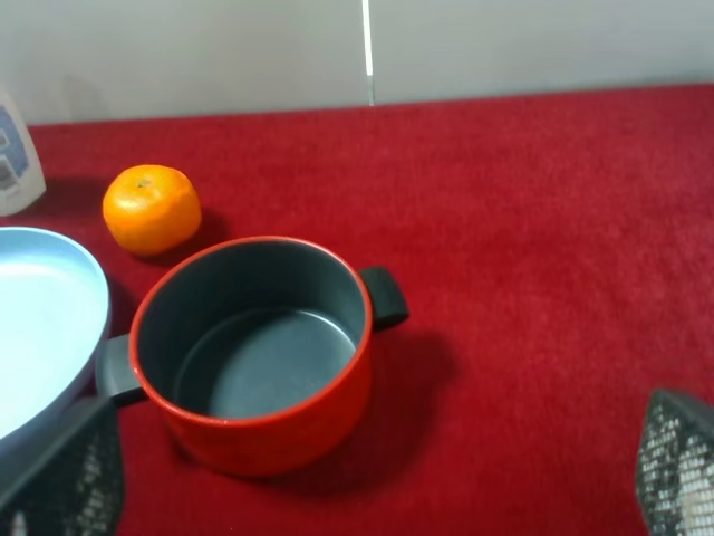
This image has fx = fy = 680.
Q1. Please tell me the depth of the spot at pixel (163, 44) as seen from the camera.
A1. 65.3 cm.

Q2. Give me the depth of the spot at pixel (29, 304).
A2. 51.6 cm.

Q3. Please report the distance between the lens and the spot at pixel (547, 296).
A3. 49.5 cm.

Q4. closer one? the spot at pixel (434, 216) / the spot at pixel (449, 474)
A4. The spot at pixel (449, 474).

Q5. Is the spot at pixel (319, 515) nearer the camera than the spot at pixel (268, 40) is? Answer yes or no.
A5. Yes.

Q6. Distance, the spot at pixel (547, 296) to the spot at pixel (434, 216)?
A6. 11.8 cm.

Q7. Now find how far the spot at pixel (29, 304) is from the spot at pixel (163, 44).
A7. 28.4 cm.

